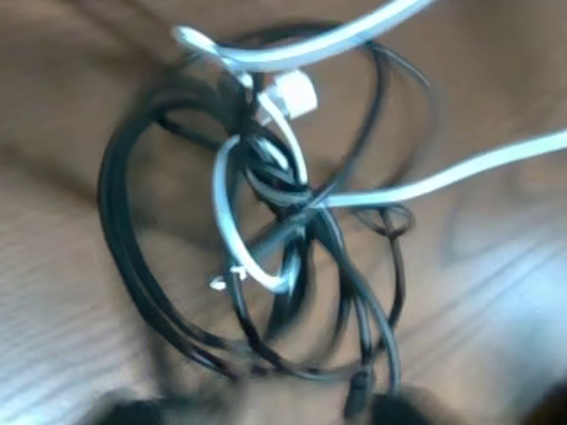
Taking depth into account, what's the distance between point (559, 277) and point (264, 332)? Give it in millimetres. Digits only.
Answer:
299
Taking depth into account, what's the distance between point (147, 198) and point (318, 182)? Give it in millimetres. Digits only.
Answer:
108
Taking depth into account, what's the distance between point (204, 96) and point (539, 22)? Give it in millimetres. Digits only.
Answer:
340
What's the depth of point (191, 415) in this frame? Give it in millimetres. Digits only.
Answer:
283
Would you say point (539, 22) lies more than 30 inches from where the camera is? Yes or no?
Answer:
no
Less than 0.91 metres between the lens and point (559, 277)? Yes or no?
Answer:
yes
